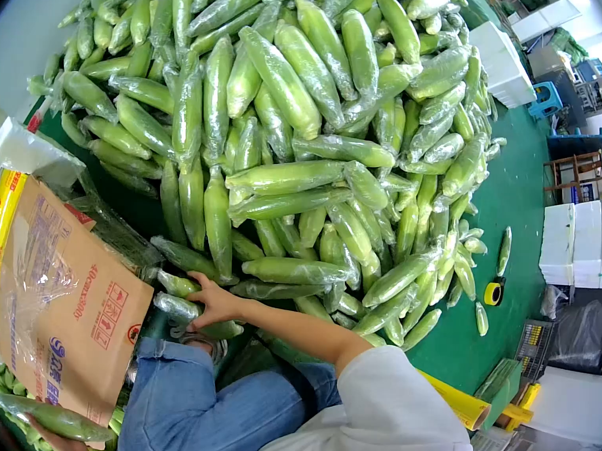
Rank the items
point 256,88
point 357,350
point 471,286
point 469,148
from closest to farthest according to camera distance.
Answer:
point 357,350, point 256,88, point 469,148, point 471,286

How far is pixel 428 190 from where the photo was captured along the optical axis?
2.034ft

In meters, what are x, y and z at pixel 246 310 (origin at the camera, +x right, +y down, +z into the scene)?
(-0.094, 0.147, 0.396)

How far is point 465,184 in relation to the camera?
1.791ft

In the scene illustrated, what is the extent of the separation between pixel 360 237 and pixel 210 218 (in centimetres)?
33.8

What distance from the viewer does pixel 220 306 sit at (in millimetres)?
413

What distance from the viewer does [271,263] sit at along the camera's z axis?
0.53 meters

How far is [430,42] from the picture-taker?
0.42 meters

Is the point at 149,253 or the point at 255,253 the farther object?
the point at 255,253

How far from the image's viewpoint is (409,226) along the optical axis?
2.048 ft

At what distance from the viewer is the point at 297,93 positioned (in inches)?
14.22

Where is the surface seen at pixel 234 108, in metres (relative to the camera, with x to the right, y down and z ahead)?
(-0.125, -0.217, 0.404)

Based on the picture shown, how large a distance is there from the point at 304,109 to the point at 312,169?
0.357 ft

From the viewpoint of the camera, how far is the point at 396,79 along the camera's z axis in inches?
14.86

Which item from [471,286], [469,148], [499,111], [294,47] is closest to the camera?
[294,47]

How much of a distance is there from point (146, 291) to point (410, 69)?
1.972ft

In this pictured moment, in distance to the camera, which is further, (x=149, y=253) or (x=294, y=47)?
(x=149, y=253)

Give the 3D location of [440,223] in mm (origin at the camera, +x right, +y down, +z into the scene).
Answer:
(399, -4, 618)

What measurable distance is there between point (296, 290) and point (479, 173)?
0.67 meters

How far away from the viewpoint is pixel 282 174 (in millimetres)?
423

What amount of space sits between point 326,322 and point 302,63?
1.383ft

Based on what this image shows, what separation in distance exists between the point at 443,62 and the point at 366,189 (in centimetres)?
35.3

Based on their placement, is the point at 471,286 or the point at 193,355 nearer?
the point at 193,355
